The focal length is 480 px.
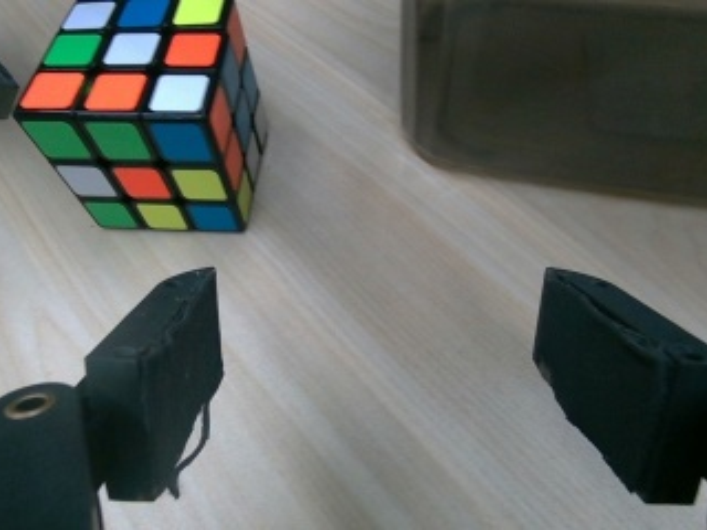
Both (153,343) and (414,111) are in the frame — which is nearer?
(153,343)

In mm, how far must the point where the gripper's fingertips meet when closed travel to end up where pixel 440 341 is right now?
51

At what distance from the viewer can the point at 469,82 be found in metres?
0.150

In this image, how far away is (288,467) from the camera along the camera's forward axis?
0.134 meters

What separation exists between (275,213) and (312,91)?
68 millimetres

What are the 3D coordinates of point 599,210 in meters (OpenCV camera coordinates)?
(0.091, -0.020, 0.180)

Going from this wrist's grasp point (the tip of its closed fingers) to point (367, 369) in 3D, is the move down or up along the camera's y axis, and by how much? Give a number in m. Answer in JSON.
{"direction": "down", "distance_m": 0.026}

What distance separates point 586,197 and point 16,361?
20.6cm

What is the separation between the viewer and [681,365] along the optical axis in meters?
0.064

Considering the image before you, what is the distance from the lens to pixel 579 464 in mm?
136

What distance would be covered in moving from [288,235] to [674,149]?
0.436ft

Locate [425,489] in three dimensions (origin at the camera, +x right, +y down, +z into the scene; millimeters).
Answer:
(20, 61, 132)

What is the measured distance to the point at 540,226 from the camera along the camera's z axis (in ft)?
0.579

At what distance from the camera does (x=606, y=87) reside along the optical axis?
0.473 feet

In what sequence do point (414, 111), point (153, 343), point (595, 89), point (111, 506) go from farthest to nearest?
point (414, 111) > point (595, 89) > point (111, 506) > point (153, 343)

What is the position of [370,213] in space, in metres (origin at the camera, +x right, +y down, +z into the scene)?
(0.006, -0.019, 0.179)

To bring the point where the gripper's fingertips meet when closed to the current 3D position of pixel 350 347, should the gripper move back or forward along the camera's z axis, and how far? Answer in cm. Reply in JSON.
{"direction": "forward", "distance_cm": 4.0}

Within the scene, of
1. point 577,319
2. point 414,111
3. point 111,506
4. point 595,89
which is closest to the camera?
point 577,319

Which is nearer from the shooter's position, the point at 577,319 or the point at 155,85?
the point at 577,319

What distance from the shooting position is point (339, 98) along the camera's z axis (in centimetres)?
21.1

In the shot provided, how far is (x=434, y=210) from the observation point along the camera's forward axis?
7.08 inches

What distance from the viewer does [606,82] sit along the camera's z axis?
0.143m

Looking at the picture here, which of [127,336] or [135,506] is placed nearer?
[127,336]

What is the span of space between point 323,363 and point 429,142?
9.0cm

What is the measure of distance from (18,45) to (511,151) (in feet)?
0.795

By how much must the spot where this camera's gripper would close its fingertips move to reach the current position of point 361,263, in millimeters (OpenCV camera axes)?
(-2, -7, 56)

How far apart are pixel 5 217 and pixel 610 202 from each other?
230 mm
